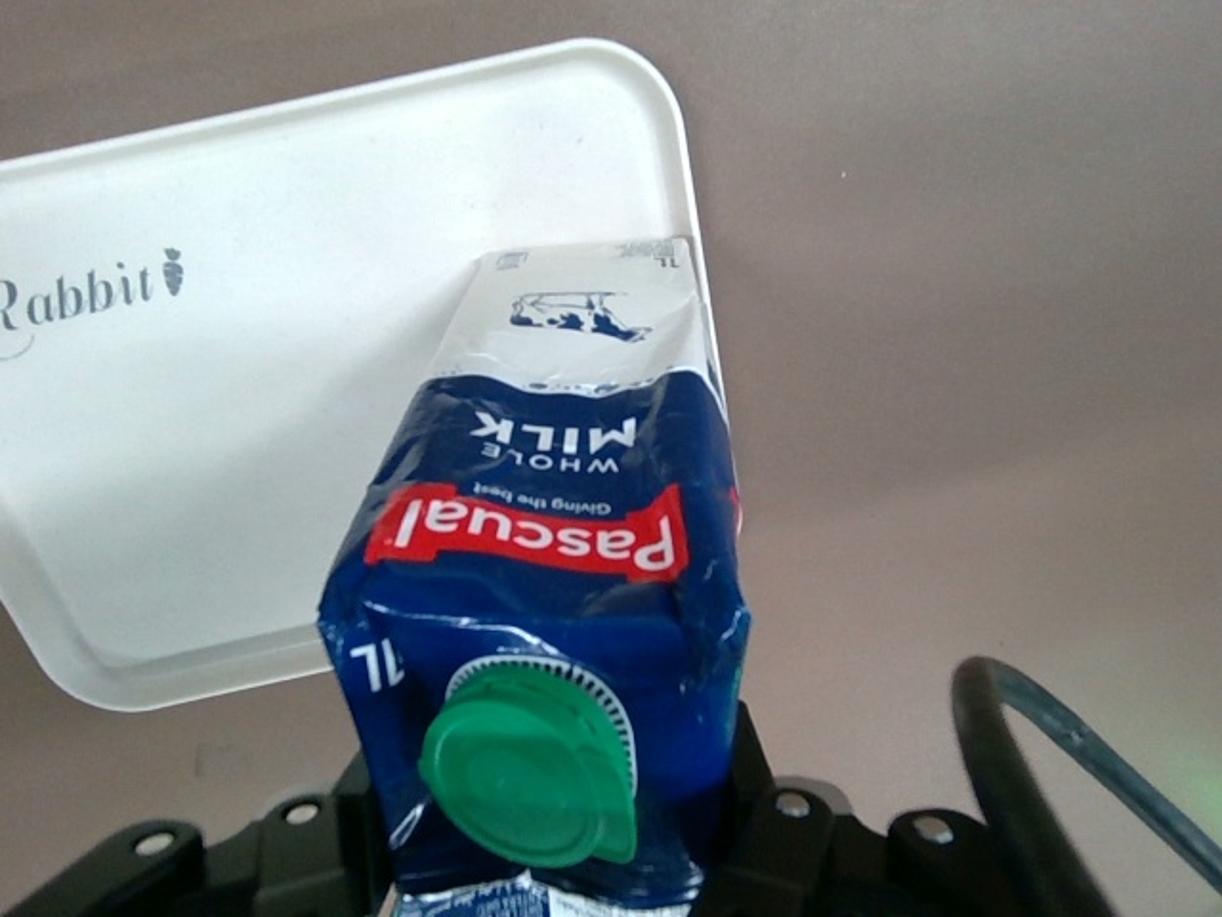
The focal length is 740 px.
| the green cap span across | 3.2 centimetres. |
